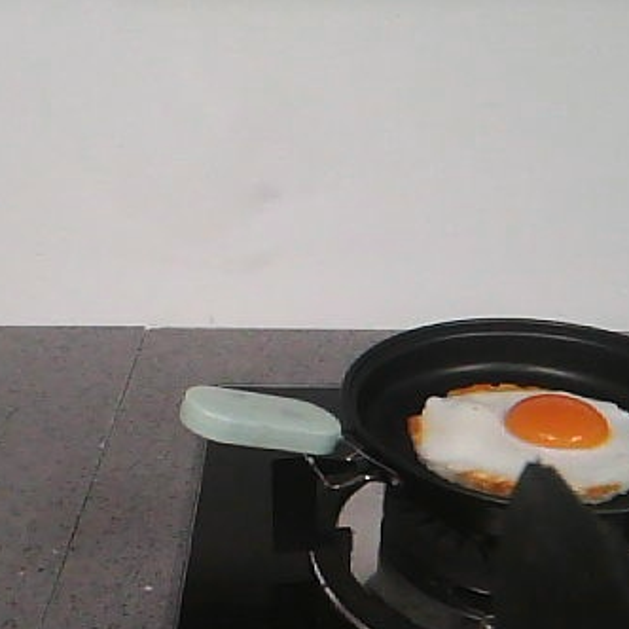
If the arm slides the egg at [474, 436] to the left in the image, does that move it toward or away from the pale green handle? Toward.
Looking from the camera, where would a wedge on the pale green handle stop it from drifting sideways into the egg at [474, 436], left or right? Right.
